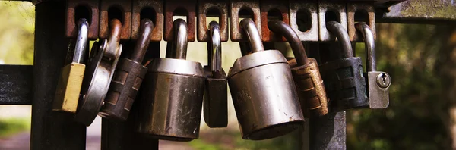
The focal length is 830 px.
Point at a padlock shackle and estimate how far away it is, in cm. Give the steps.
Location: (215, 47)
Endpoints: (214, 21), (215, 70)
Span in pixels = sqrt((215 - 214)^2 + (70 - 21)^2) = 49 px
True span ≈ 4.7 cm
Distance = focal length * true span / span in pixels = 830 * 4.7 / 49 = 79.6 cm
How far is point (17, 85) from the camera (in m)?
0.849
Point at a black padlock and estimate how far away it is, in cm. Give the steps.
Location: (215, 82)
Endpoints: (213, 21), (216, 126)
Span in pixels = sqrt((216 - 213)^2 + (126 - 21)^2) = 105 px
True span ≈ 10.0 cm
Distance = focal length * true span / span in pixels = 830 * 10.0 / 105 = 79.0 cm
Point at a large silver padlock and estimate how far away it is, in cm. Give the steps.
Location: (263, 90)
Endpoints: (246, 19), (273, 137)
Span in pixels = sqrt((273 - 246)^2 + (137 - 19)^2) = 121 px
True span ≈ 11.3 cm
Distance = focal length * true span / span in pixels = 830 * 11.3 / 121 = 77.5 cm
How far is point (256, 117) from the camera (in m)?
0.757
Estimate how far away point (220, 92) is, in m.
0.777
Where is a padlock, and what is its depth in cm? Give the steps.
Location: (172, 93)
Endpoints: (166, 139), (183, 20)
Span in pixels = sqrt((183 - 166)^2 + (139 - 20)^2) = 120 px
True span ≈ 11.0 cm
Distance = focal length * true span / span in pixels = 830 * 11.0 / 120 = 76.1 cm
